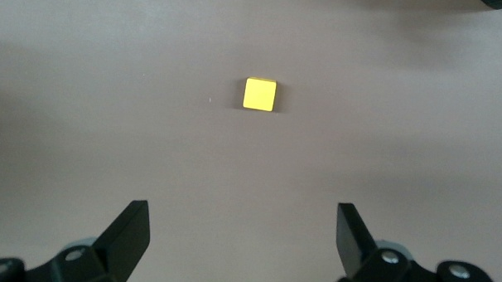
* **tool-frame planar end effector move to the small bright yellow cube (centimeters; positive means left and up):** (-0.3, 2.1)
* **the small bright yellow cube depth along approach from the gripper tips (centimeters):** 38.1
